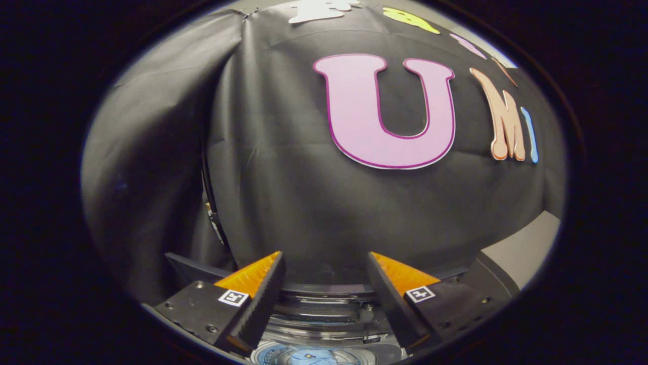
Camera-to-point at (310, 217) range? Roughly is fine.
316 millimeters
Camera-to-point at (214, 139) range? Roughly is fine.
268 millimeters
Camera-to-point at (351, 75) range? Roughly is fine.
245 millimeters
